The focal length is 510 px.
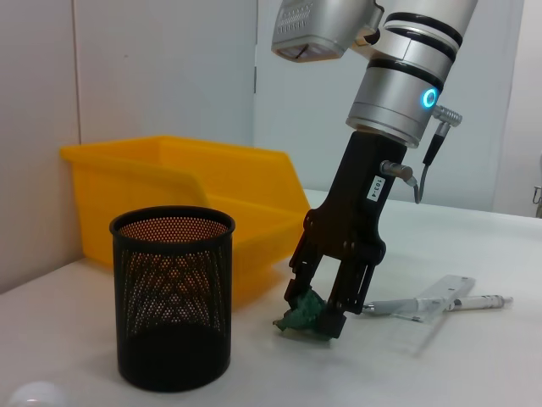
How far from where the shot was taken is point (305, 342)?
1.321 ft

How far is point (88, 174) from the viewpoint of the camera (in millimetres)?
507

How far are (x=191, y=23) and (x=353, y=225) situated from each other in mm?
441

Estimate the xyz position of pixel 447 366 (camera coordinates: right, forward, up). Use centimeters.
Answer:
(13.2, 37.7, -11.7)

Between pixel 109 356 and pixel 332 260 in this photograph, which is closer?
pixel 109 356

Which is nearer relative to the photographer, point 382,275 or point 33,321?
point 33,321

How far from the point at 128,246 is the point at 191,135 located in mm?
432

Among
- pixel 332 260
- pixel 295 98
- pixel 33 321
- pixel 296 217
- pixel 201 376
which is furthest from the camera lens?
pixel 295 98

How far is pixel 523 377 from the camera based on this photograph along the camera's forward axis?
14.39 inches

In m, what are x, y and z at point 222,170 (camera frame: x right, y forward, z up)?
(-0.047, 0.571, 0.038)

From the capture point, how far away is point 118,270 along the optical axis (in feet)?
1.088

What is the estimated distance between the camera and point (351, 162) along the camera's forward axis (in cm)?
37.4

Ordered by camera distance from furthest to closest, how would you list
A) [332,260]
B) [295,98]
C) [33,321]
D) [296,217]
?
[295,98], [332,260], [296,217], [33,321]

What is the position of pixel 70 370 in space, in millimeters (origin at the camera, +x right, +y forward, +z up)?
(-134, 359, -114)

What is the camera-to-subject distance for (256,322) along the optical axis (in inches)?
16.97

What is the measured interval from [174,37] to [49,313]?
382 mm

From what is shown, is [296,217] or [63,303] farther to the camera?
[296,217]

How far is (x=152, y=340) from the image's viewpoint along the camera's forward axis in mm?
330

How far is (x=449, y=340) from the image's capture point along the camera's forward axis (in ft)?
1.354

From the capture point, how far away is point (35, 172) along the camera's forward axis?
498mm

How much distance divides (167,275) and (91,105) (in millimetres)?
302

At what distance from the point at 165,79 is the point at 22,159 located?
23.3 centimetres

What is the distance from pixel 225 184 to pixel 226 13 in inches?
12.76
